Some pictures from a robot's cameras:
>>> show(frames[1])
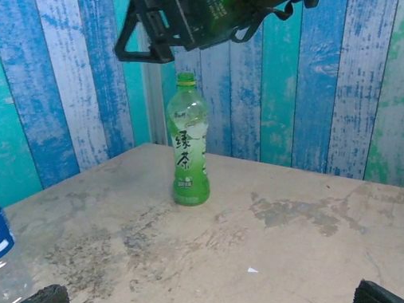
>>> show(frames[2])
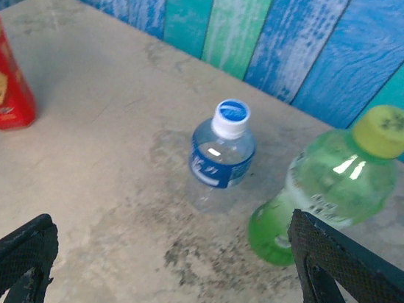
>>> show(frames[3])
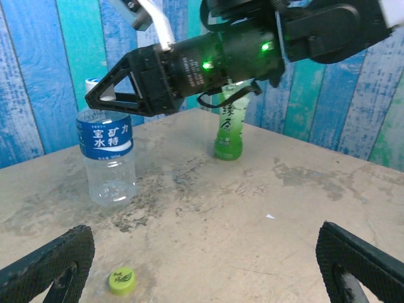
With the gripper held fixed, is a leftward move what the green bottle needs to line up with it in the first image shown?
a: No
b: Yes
a
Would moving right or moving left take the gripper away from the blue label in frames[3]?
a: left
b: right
b
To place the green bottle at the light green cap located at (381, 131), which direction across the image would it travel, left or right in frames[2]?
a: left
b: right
b
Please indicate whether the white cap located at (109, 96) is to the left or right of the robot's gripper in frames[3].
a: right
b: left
b
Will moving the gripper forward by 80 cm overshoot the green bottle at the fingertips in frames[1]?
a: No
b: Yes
b
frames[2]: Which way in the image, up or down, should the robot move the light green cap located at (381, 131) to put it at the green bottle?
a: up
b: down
b
